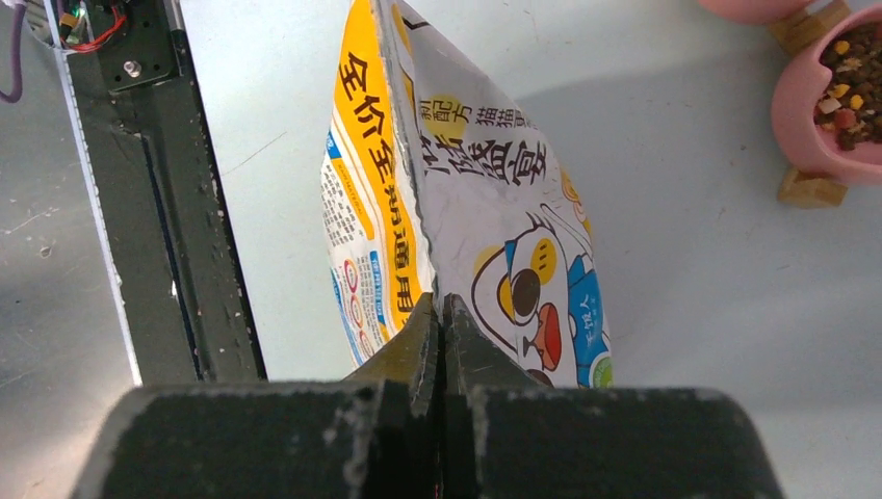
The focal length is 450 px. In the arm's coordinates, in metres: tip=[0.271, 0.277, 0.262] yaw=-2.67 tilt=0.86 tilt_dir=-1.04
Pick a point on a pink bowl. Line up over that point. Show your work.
Pink bowl: pixel (809, 148)
Spot straight below the gripper: (465, 263)
Gap right in the picture: about 0.253 m
Gap up in the picture: about 0.087 m
Picture right, in the arm's axes = (cos(yaw), sin(yaw)) = (cos(-2.67), sin(-2.67)) = (-0.891, -0.454)
Picture up, in the arm's axes = (-sin(yaw), cos(yaw)) = (0.454, -0.891)
Move = gap right * picture right + gap up * picture up = 0.253 * (-0.891, -0.454) + 0.087 * (0.454, -0.891) = (-0.186, -0.192) m
New position = tip + move = (0.271, 0.277) + (-0.186, -0.192) = (0.085, 0.085) m
Distance to move = sqrt((-0.186)^2 + (-0.192)^2) = 0.267 m
Lined up to begin with (within 0.02 m)? 0.267 >= 0.02, so no
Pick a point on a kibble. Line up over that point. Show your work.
Kibble: pixel (850, 103)
Spot straight below the gripper: (465, 263)
Gap right in the picture: about 0.288 m
Gap up in the picture: about 0.122 m
Picture right, in the arm's axes = (cos(yaw), sin(yaw)) = (cos(-2.67), sin(-2.67)) = (-0.891, -0.454)
Picture up, in the arm's axes = (-sin(yaw), cos(yaw)) = (0.454, -0.891)
Move = gap right * picture right + gap up * picture up = 0.288 * (-0.891, -0.454) + 0.122 * (0.454, -0.891) = (-0.201, -0.239) m
New position = tip + move = (0.271, 0.277) + (-0.201, -0.239) = (0.070, 0.038) m
Distance to move = sqrt((-0.201)^2 + (-0.239)^2) = 0.312 m
Lined up to begin with (within 0.02 m)? 0.312 >= 0.02, so no
